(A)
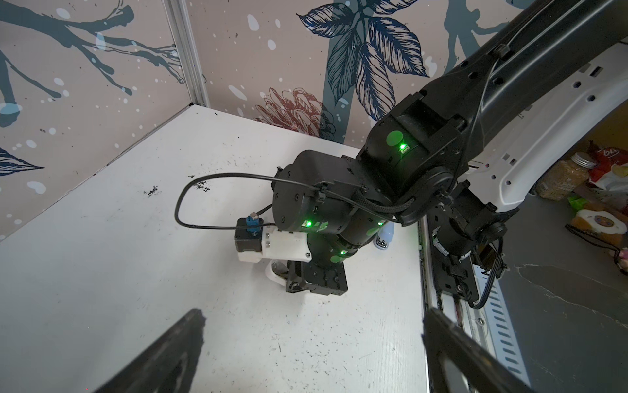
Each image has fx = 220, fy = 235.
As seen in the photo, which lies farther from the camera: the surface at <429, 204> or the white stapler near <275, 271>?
white stapler near <275, 271>
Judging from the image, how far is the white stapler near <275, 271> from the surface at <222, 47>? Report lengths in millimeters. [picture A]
603
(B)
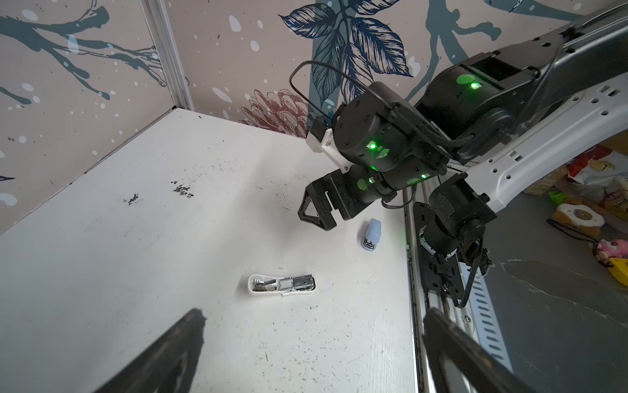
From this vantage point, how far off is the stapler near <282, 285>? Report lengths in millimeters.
355
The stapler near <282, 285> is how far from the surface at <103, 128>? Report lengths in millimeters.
566
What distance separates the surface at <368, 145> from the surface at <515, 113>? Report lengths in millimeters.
133
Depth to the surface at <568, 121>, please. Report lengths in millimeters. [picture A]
234
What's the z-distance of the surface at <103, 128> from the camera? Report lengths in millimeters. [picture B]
533
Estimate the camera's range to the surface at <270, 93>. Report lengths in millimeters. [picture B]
647
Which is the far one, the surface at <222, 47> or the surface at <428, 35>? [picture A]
surface at <222, 47>
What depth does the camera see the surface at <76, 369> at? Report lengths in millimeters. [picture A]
276
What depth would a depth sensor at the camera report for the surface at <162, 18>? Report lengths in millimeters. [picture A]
576
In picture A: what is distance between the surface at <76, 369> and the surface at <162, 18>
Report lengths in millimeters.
704
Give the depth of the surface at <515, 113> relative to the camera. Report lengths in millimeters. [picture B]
196
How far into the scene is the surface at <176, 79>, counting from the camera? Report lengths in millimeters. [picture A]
665
